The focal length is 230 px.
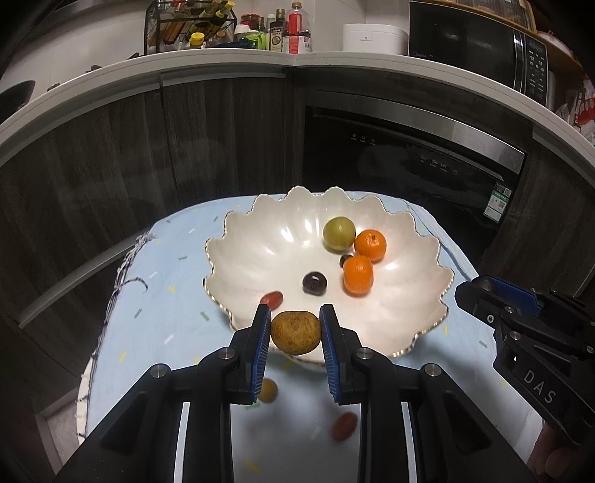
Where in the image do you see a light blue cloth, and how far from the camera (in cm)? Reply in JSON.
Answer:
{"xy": [163, 297], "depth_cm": 26.3}

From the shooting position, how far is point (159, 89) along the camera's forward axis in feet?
1.03

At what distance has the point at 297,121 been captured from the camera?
0.62 m

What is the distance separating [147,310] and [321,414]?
0.24m

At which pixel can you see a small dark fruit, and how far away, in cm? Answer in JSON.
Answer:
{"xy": [314, 283], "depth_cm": 26.3}

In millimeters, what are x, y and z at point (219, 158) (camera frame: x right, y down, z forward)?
(-188, -244, 527)

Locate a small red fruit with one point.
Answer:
(271, 299)

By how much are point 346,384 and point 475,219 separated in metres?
0.53

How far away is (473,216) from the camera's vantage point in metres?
0.40

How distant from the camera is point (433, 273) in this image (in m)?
0.24

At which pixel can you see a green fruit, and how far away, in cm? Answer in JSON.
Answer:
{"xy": [338, 233], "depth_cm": 31.0}

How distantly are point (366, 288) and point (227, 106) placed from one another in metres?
0.51

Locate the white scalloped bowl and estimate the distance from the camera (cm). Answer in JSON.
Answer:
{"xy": [420, 237], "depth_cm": 27.9}

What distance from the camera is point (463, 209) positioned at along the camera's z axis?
412mm

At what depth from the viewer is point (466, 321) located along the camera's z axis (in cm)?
23.2

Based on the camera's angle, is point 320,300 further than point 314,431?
Yes

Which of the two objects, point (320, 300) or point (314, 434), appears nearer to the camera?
point (314, 434)

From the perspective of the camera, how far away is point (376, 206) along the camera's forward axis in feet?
1.10

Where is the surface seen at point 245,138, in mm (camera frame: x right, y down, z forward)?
(-127, -312, 548)

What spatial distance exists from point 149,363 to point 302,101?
0.71 m

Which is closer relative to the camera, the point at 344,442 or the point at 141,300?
the point at 344,442

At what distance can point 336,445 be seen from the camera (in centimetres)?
14.5
